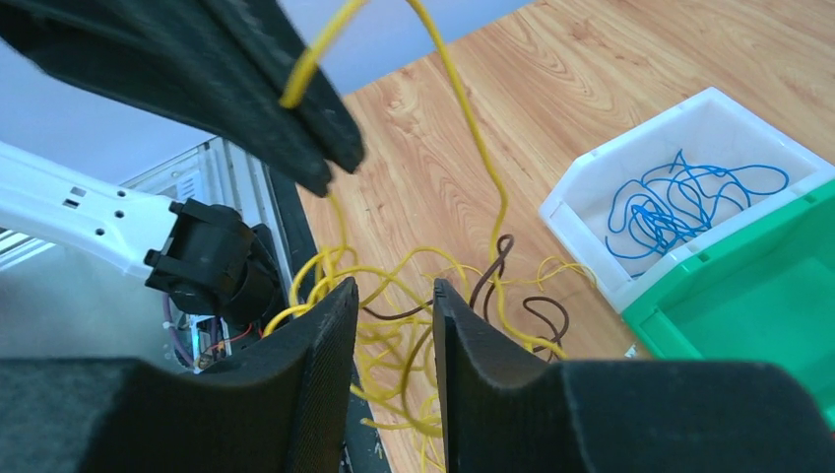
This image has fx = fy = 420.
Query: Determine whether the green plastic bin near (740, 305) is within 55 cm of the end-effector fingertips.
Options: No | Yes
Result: Yes
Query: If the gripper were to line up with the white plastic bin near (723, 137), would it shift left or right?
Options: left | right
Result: right
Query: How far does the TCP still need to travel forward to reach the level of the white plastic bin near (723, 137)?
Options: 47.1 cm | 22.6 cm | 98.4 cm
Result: 22.6 cm
